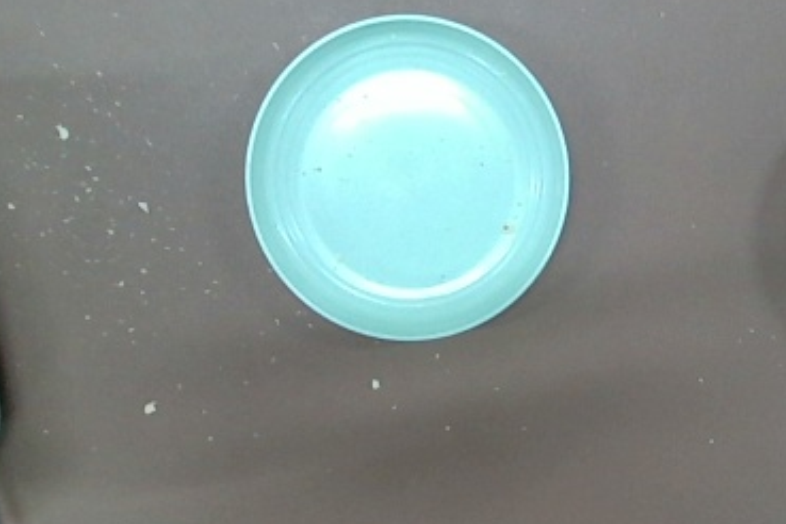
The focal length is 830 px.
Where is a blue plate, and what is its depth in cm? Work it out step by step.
Location: (407, 177)
Endpoints: (406, 15), (406, 339)
Apparent span = 339 - 15 = 324 px
Actual span ≈ 19.9 cm
Depth = focal length * actual span / apparent span = 830 * 19.9 / 324 = 51.0 cm
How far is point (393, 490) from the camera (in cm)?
57.0
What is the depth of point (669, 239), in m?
0.55
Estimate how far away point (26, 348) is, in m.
0.54
